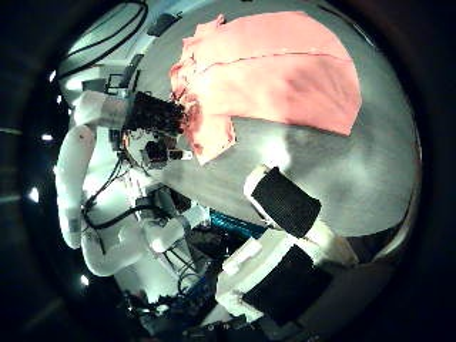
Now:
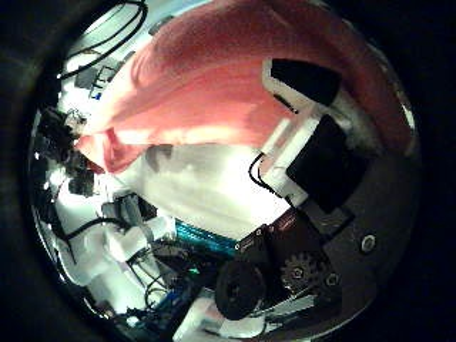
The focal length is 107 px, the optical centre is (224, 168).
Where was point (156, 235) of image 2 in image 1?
[192, 225]
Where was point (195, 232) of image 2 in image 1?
[228, 220]
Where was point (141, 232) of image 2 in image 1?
[179, 224]
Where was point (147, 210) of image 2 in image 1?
[179, 199]
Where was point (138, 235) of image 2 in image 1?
[177, 227]
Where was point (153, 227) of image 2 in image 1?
[189, 217]
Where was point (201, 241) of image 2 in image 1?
[234, 228]
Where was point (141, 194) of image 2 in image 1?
[172, 186]
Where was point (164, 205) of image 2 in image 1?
[198, 197]
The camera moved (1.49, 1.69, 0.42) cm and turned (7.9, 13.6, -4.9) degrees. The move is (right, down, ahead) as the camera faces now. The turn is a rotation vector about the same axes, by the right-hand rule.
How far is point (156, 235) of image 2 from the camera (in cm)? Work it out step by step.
Same point in image 1: (192, 225)
Lens distortion: too large to triangulate
Depth ≈ 37.4 cm
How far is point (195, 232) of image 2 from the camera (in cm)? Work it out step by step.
Same point in image 1: (228, 220)
Lens distortion: too large to triangulate
Depth ≈ 43.4 cm
